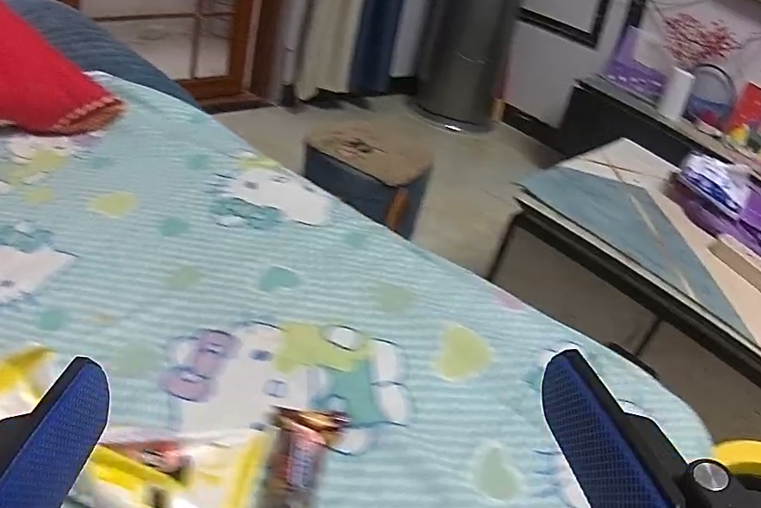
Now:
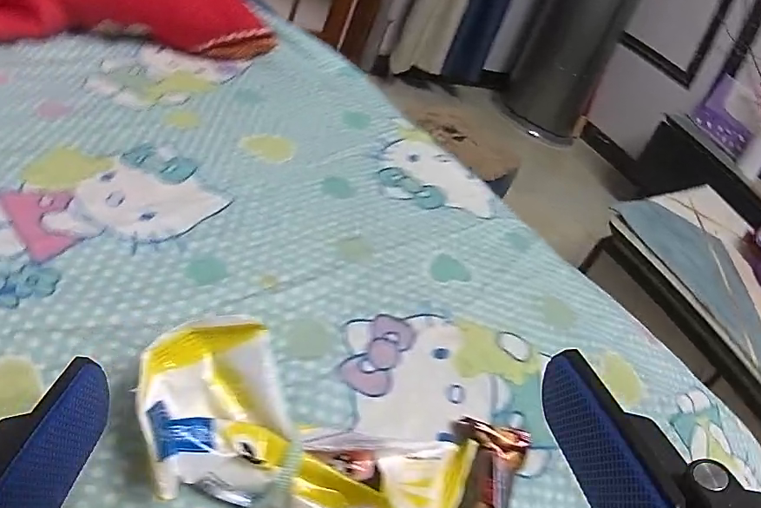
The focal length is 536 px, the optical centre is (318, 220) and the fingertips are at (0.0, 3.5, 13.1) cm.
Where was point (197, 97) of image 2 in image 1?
[54, 173]
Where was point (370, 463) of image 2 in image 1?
[176, 453]
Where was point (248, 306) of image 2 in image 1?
[85, 342]
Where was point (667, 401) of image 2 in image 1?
[524, 361]
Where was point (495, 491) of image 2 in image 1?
[293, 467]
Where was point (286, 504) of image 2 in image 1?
[94, 489]
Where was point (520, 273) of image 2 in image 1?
[355, 269]
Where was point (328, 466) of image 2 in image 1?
[126, 457]
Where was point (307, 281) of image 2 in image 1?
[138, 313]
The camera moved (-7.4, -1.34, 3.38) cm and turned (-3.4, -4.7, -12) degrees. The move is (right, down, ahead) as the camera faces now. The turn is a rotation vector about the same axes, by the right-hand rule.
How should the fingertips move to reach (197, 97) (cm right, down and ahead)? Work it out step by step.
Match in image 1: (54, 173)
Lens distortion: too large to triangulate
Estimated depth ~ 34.6 cm
Right of the camera ~ -8.1 cm
Down from the camera ~ -8.2 cm
Offset = (right, down, depth) - fingertips = (-8.1, -8.2, 34.6) - (0.0, 3.5, 13.1) = (-8.1, -11.7, 21.5) cm
Between the fingers? no
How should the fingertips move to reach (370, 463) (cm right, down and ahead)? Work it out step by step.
Match in image 1: (176, 453)
Lens distortion: too large to triangulate
Estimated depth ~ 15.7 cm
Right of the camera ~ 1.7 cm
Down from the camera ~ 7.7 cm
Offset = (right, down, depth) - fingertips = (1.7, 7.7, 15.7) - (0.0, 3.5, 13.1) = (1.7, 4.2, 2.6) cm
Between the fingers? no
